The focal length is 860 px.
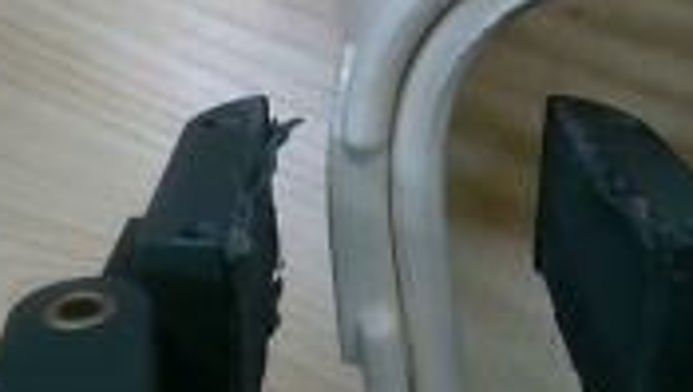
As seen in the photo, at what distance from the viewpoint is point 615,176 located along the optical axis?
8.3 centimetres

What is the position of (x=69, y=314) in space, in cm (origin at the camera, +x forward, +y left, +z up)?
(7.2, 2.3, -1.0)

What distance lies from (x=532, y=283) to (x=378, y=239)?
0.088 meters

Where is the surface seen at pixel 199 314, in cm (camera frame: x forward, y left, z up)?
(7.5, 1.3, -1.0)

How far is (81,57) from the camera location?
0.740 feet

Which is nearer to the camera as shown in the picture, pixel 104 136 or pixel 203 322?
pixel 203 322

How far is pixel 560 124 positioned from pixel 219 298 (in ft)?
0.143

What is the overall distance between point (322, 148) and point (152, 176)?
4.2 cm

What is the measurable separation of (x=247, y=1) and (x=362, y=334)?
13.9cm

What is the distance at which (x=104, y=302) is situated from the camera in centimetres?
7.2

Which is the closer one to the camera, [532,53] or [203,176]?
[203,176]

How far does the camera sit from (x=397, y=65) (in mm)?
92

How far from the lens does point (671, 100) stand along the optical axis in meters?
0.183

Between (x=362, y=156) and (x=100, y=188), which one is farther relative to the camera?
(x=100, y=188)

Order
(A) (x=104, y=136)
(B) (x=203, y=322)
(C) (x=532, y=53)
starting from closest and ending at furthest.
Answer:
(B) (x=203, y=322) → (C) (x=532, y=53) → (A) (x=104, y=136)

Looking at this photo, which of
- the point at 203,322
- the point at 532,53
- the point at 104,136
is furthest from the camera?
the point at 104,136

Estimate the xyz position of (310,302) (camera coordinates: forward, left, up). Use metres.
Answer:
(0.187, 0.008, -0.022)

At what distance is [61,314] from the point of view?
7.1cm

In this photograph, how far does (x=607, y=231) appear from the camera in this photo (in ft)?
0.271

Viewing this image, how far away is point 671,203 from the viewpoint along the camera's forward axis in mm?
78

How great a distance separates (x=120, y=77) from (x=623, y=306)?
0.168m

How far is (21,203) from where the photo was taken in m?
0.213

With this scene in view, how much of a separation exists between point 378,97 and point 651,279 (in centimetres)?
3.4
